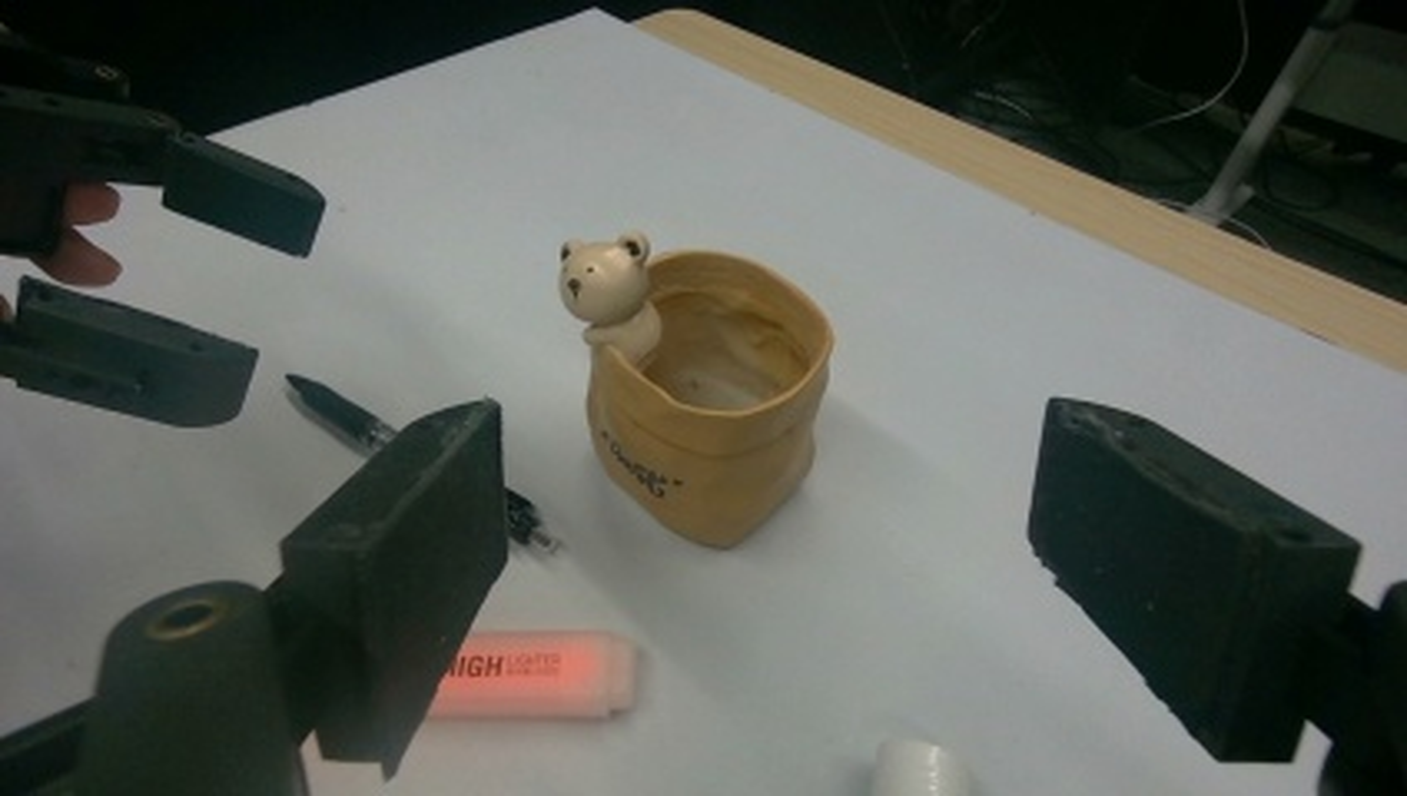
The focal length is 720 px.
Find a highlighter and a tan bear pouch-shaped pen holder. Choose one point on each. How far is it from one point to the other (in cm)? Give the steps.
Highlighter: pixel (525, 674), depth ≈ 21.5 cm
Tan bear pouch-shaped pen holder: pixel (701, 416), depth ≈ 20.4 cm
Difference across the image ≈ 9.4 cm
Depth difference = 21.5 - 20.4 = 1.1 cm
Straight-line distance = sqrt(difference across the image^2 + depth difference^2) = sqrt(9.4^2 + 1.1^2) = 9.5 cm
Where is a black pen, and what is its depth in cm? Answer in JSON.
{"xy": [340, 416], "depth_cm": 28.9}
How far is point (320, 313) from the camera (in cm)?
34.3
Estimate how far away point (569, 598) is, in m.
0.247
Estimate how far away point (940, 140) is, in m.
0.488
